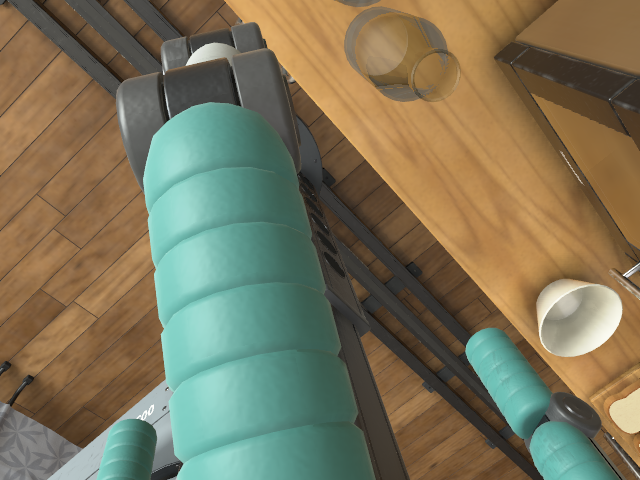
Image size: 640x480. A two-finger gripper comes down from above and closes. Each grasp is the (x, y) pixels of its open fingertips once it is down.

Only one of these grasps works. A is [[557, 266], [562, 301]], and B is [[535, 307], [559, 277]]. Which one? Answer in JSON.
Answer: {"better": "A", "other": "too_narrow"}

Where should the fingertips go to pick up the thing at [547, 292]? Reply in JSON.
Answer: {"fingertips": [[533, 283], [560, 302]]}

